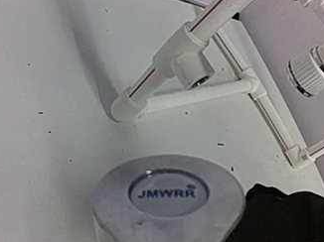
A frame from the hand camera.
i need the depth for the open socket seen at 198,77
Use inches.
Roughly 13.4 in.
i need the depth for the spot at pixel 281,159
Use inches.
Roughly 26.0 in.
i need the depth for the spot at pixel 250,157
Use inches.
Roughly 23.4 in.
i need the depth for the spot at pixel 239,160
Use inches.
Roughly 22.5 in.
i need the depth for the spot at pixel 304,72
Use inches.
Roughly 10.3 in.
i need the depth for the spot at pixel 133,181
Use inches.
Roughly 3.0 in.
